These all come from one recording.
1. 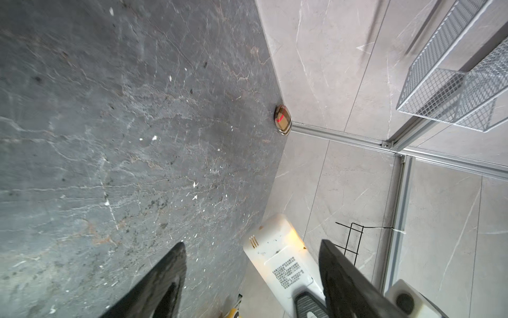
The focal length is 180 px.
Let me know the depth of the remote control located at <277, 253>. approx. 17.4 centimeters
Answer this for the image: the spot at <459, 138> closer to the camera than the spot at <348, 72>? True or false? false
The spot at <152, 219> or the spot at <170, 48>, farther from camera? the spot at <152, 219>
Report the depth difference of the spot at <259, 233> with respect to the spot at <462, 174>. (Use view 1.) approx. -46.1 centimeters
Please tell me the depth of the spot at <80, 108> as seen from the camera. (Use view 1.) approx. 14.7 centimeters
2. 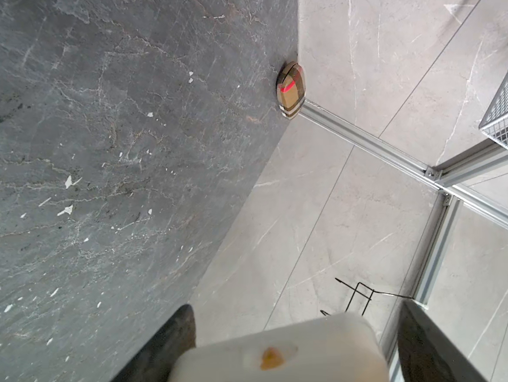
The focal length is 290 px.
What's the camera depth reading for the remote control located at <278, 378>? approx. 6.9 centimeters
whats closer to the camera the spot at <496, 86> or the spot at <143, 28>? the spot at <143, 28>
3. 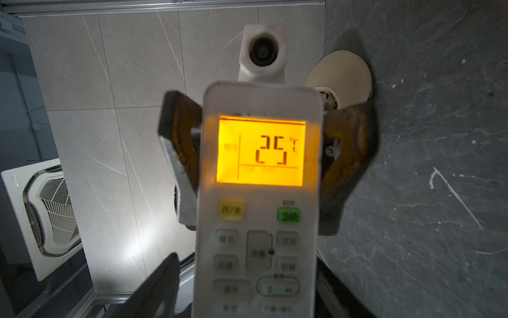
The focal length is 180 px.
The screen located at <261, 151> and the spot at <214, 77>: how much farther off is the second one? approx. 52.2 centimeters
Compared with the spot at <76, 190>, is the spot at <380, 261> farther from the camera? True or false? false
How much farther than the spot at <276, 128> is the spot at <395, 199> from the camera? approx. 20.3 centimeters
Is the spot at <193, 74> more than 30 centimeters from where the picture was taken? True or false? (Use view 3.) true
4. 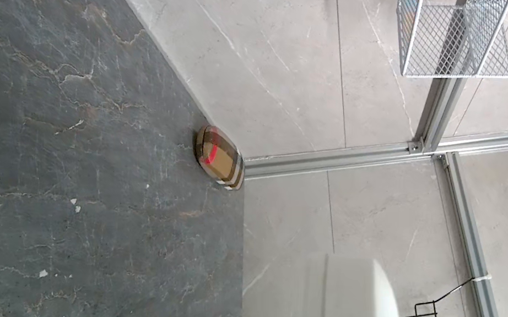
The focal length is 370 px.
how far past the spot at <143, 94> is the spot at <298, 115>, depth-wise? approx. 24.8 centimeters
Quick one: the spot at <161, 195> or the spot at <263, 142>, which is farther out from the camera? the spot at <263, 142>
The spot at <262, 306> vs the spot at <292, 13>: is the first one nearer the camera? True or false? false
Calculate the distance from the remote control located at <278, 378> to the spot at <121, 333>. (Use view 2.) approx. 45.4 centimeters
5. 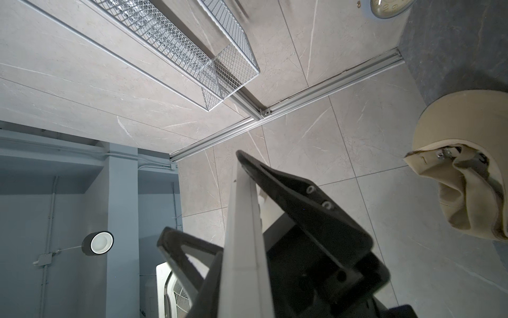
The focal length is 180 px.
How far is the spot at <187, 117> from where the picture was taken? approx. 62.4 centimeters
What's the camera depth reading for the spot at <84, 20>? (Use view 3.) approx. 55.8 centimeters
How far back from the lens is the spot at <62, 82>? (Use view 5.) approx. 39.2 centimeters
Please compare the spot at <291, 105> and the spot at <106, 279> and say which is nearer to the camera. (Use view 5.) the spot at <291, 105>
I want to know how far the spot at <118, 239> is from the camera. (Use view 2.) approx. 32.7 centimeters
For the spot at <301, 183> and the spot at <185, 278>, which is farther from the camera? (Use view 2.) the spot at <301, 183>
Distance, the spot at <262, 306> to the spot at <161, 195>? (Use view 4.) approx. 41.0 centimeters
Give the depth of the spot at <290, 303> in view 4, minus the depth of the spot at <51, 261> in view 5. -94.2 centimeters
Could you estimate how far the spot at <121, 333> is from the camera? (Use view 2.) approx. 46.0 centimeters
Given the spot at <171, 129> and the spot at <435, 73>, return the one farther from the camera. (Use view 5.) the spot at <171, 129>
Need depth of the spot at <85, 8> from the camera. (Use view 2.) approx. 16.9 centimeters
